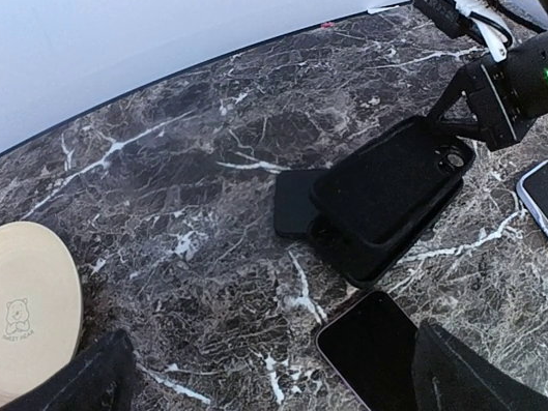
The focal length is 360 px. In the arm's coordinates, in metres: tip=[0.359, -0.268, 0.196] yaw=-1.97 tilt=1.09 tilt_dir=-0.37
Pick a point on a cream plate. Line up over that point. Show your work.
Cream plate: pixel (12, 312)
Going straight down, the gripper lands at: (289, 383)
Offset right in the picture ≈ -0.274 m
Offset up in the picture ≈ 0.039 m
Picture right, in the arm's axes = (cos(yaw), sin(yaw)) = (cos(-1.97), sin(-1.97)) = (-0.389, -0.921)
Picture up, in the arm's axes = (-sin(yaw), cos(yaw)) = (0.921, -0.389)
Move = offset right × picture right + offset up × picture up = -0.274 × (-0.389, -0.921) + 0.039 × (0.921, -0.389) = (0.143, 0.237) m
Target = tip + move = (0.359, -0.268) + (0.143, 0.237) = (0.502, -0.031) m
Length of the move = √(0.143² + 0.237²) = 0.277 m
Lined up before moving (within 0.02 m)? 0.277 ≥ 0.02, so no
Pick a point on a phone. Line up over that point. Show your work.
Phone: pixel (368, 344)
Going straight down, the gripper lands at: (289, 383)
Offset right in the picture ≈ 0.061 m
Offset up in the picture ≈ 0.026 m
Picture right, in the arm's axes = (cos(yaw), sin(yaw)) = (cos(-1.97), sin(-1.97)) = (-0.389, -0.921)
Picture up, in the arm's axes = (-sin(yaw), cos(yaw)) = (0.921, -0.389)
Move = offset right × picture right + offset up × picture up = 0.061 × (-0.389, -0.921) + 0.026 × (0.921, -0.389) = (0.000, -0.066) m
Target = tip + move = (0.359, -0.268) + (0.000, -0.066) = (0.359, -0.334) m
Length of the move = √(0.000² + (-0.066)²) = 0.066 m
Lined up before moving (within 0.02 m)? 0.066 ≥ 0.02, so no
